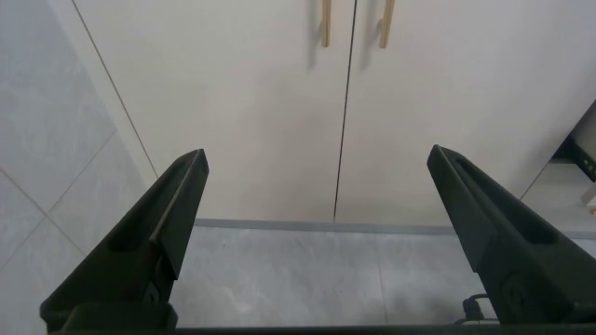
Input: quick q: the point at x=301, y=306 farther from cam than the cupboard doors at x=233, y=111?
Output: Yes.
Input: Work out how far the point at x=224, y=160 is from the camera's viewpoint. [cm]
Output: 59.3 centimetres.
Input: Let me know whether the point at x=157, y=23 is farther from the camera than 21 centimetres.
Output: Yes.
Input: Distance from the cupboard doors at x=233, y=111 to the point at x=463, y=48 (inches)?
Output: 14.2 inches.
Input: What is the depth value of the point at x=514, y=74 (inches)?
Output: 16.9 inches.
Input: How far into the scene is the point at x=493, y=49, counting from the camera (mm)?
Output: 408 millimetres.
